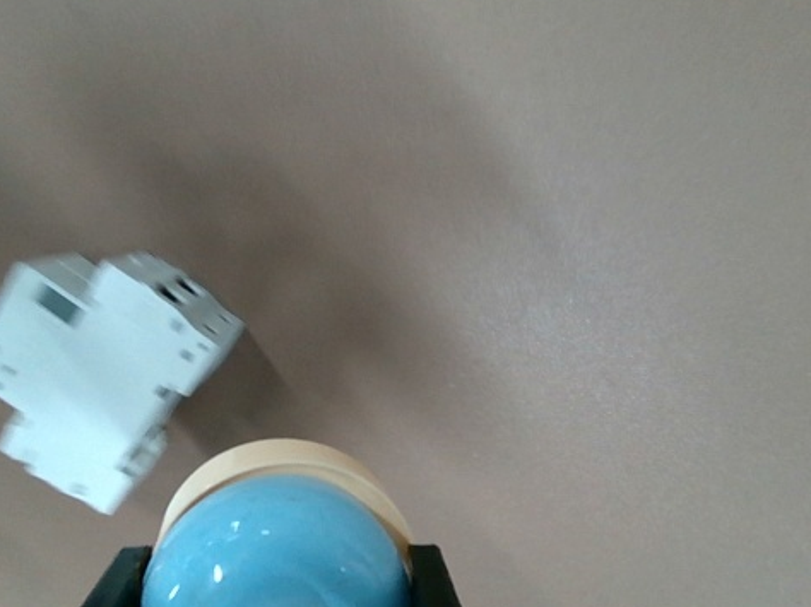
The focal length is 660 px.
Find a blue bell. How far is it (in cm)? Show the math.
Position in the image: (276, 580)
Endpoints: (144, 589), (411, 589)
Size in pixels = 411 - 144 = 267 px
Physical size: about 5.5 cm
Distance from the camera = focal length * physical size / size in pixels = 660 * 5.5 / 267 = 13.6 cm
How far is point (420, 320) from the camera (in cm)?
22.7
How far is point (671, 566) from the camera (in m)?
0.234
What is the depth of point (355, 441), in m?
0.239
